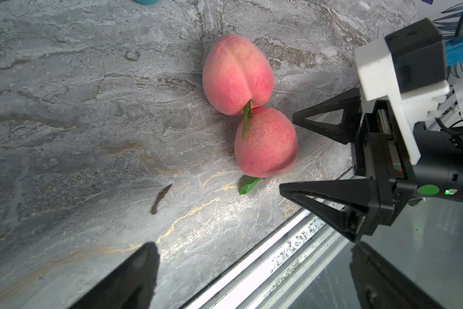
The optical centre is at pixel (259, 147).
Q1. If the camera's axes are x right, y down, z forward, what are the coordinates of the big pink peach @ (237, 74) relative to the camera, in centimetres?
A1. -1.7, -5.7, 19.0

